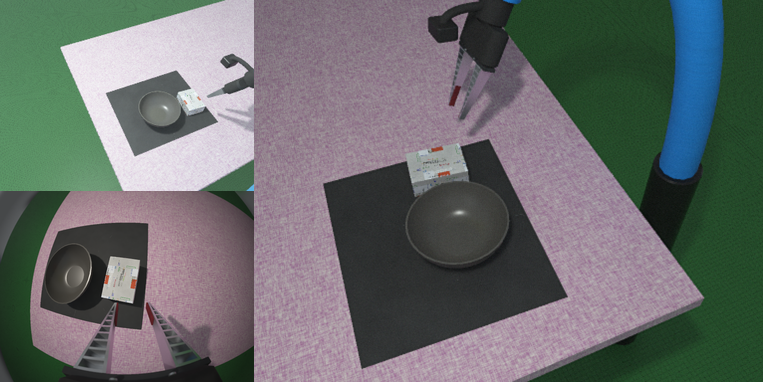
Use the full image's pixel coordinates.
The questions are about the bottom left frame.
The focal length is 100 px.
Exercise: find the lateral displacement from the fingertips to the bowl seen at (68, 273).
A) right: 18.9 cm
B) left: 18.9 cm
B
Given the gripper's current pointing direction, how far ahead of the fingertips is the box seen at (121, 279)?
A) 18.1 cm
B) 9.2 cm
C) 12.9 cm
B
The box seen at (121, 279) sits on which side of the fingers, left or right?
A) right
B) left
B
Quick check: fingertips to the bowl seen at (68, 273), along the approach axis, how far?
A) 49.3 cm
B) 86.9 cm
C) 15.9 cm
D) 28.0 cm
C
